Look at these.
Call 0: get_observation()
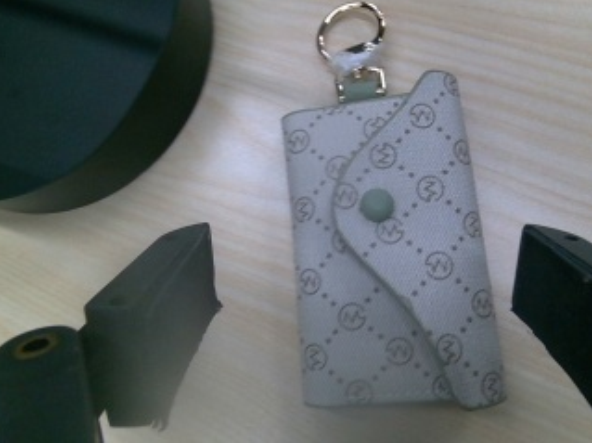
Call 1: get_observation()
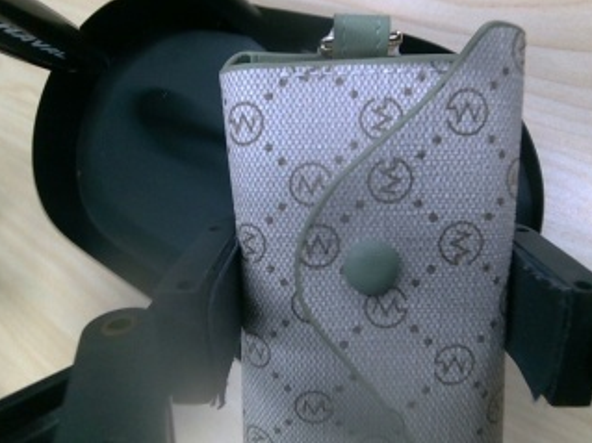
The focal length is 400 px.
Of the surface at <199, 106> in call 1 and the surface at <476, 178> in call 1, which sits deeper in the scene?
The surface at <199, 106> in call 1.

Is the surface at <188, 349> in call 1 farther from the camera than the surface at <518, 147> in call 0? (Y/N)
N.

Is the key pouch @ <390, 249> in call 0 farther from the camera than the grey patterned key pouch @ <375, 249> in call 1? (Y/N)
Y.

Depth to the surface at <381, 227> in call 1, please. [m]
0.074 metres.

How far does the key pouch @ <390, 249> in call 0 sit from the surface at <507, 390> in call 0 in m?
0.068 metres.

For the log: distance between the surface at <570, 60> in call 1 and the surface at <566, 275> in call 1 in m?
0.129 metres.

